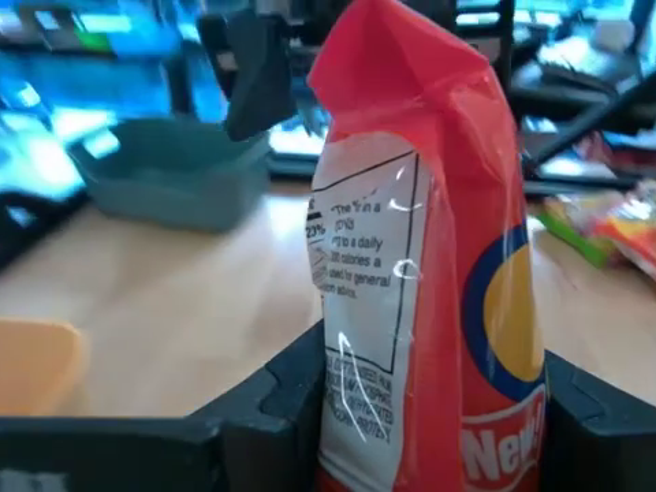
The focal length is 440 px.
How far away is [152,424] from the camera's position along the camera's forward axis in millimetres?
37

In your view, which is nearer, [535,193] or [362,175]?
[362,175]

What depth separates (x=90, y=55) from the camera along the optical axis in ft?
5.627

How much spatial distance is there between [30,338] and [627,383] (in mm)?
413

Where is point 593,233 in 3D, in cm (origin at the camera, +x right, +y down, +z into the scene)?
(28.6, -1.4, 45.3)

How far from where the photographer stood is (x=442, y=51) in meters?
0.071

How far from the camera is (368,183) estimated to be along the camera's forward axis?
7.5cm

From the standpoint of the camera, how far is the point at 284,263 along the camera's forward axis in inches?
17.78

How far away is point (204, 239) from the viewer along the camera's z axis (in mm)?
482

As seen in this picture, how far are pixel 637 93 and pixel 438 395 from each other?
1.899 ft

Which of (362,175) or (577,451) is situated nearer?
(577,451)

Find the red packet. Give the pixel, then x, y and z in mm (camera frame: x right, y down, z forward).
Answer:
(433,260), at (16, 2, 64)

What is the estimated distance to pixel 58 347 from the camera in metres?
0.271

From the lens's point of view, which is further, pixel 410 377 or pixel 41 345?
pixel 41 345

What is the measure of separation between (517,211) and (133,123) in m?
0.580

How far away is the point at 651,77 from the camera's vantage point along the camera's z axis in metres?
0.475

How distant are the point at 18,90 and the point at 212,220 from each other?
11.651ft

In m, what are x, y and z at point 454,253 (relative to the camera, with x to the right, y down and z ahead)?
(0.018, 0.001, 0.063)
